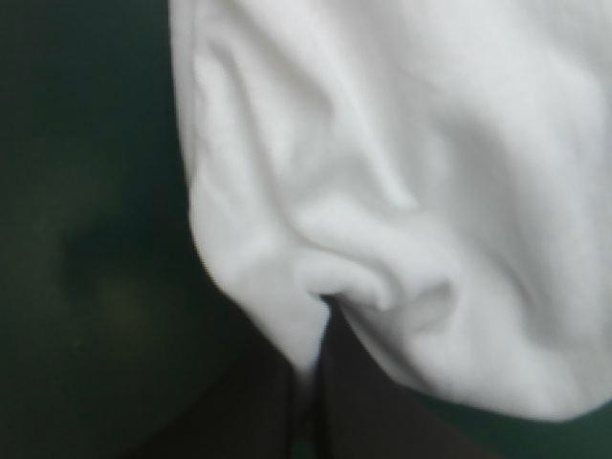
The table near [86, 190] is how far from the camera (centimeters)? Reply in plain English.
Around 11.2 centimeters.
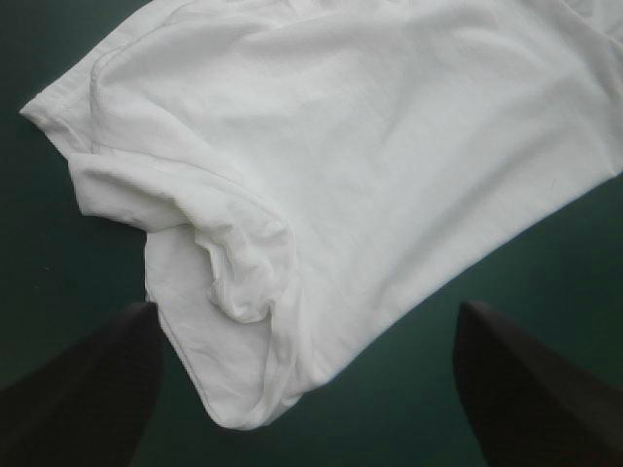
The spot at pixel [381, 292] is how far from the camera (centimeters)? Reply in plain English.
Around 34.5 centimeters.
